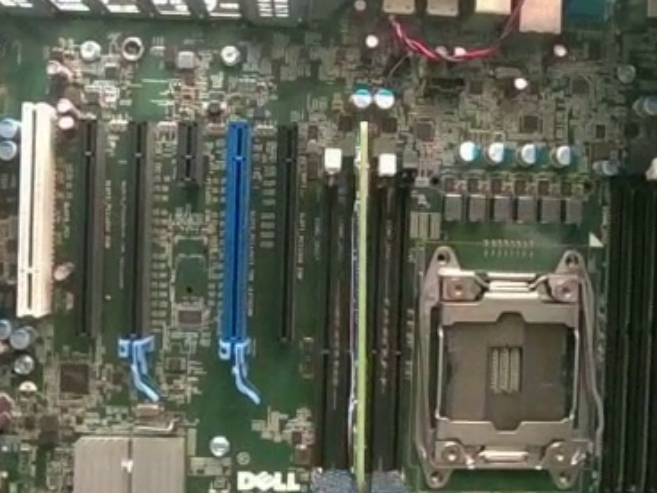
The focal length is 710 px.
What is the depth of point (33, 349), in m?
0.293
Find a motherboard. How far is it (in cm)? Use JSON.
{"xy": [275, 258], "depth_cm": 29.4}
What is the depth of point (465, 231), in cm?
30.0
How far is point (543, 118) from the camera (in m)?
0.301
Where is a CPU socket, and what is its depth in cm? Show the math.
Location: (506, 397)
Opposite edges: (505, 468), (507, 271)
Span in the image = sqrt((507 - 505)^2 + (468 - 271)^2) = 197 px
Physical span: about 8.3 cm
Distance from the camera = focal length * physical span / span in the image = 710 * 8.3 / 197 = 29.9 cm
